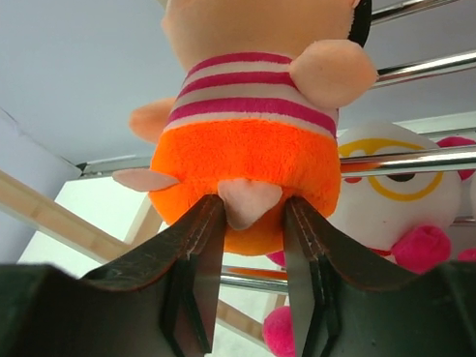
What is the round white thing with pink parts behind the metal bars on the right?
It looks like another plush toy, white with bright pink limbs and a curved yellow marking.

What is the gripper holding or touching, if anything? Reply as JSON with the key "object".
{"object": "plush toy"}

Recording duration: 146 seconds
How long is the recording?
146 seconds

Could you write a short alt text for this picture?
Dark gripper fingers reach up to a plush toy in front of a rack of metal bars, with another plush behind.

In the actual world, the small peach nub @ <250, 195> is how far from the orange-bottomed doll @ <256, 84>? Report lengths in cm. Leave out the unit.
4.3

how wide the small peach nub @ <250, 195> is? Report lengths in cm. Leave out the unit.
1.7

